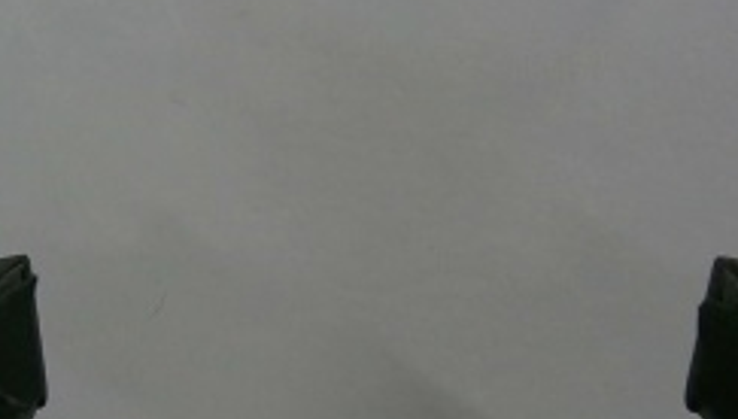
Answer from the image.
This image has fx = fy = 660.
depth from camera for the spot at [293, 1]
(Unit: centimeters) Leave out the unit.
20.1

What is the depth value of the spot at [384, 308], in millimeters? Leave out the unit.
155

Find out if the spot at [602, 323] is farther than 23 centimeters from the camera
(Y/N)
N.

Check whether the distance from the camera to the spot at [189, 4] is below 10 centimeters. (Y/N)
N.

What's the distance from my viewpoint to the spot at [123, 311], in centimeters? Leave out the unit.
15.2

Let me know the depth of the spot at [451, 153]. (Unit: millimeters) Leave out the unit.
176

